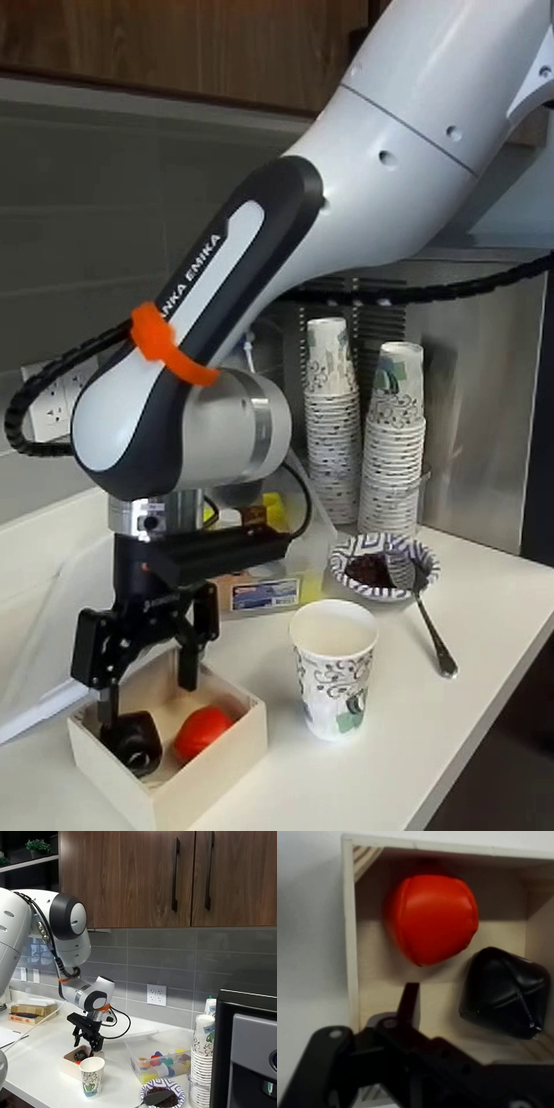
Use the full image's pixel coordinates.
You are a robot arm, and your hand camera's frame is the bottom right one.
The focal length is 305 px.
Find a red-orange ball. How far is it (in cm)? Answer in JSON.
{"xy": [434, 918], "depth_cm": 16.2}
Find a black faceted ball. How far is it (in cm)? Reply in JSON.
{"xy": [507, 999], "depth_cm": 18.1}
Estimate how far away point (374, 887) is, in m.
0.19
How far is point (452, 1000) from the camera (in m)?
0.22
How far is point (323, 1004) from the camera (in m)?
0.20
